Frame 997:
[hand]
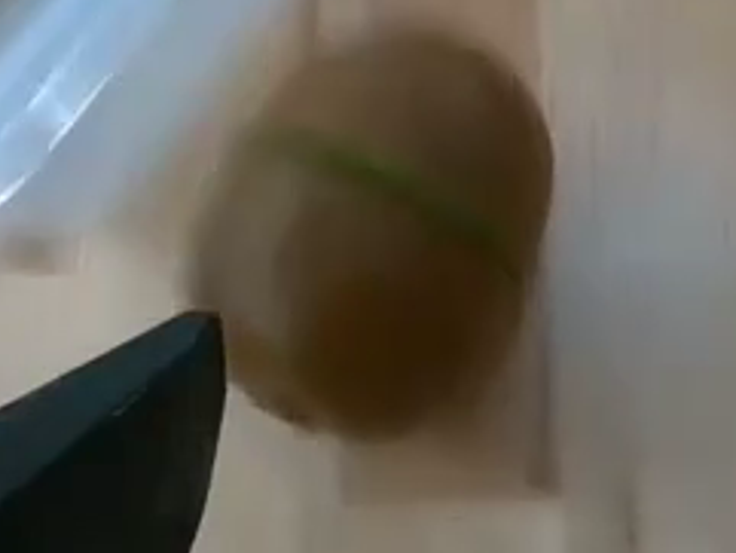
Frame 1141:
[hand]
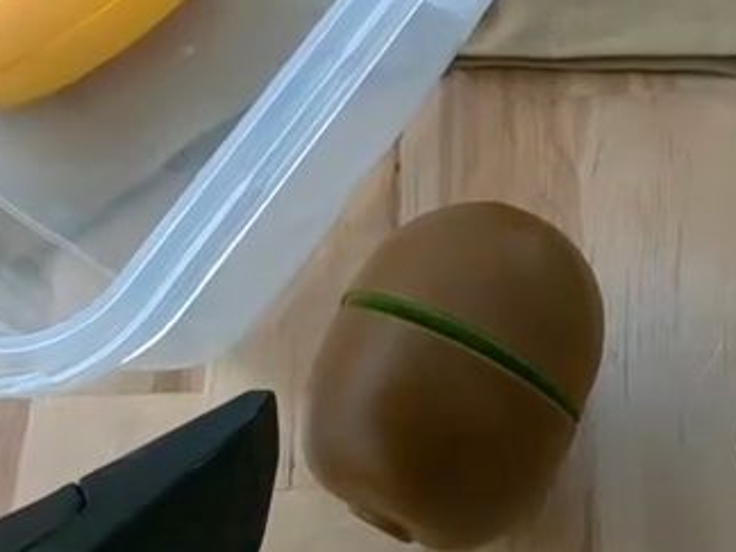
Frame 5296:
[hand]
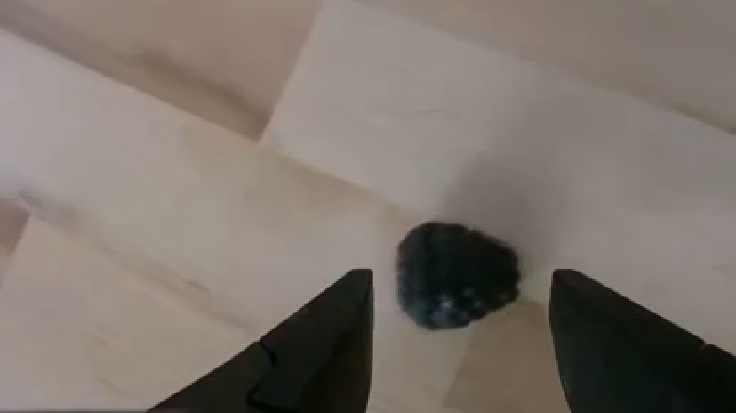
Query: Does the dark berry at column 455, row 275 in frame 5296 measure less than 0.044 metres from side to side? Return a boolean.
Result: True
